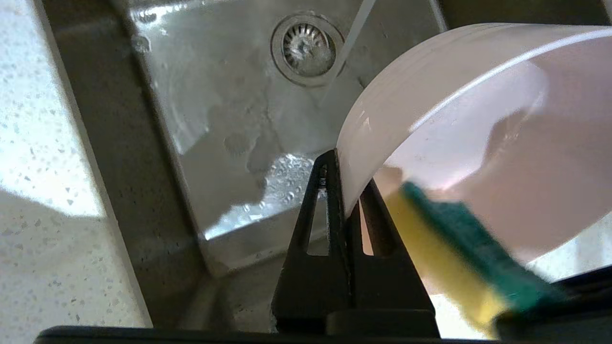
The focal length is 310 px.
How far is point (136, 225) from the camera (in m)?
0.25
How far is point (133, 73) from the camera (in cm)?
38.8
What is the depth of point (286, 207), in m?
0.45
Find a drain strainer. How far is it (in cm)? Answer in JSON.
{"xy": [307, 38], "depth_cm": 48.0}
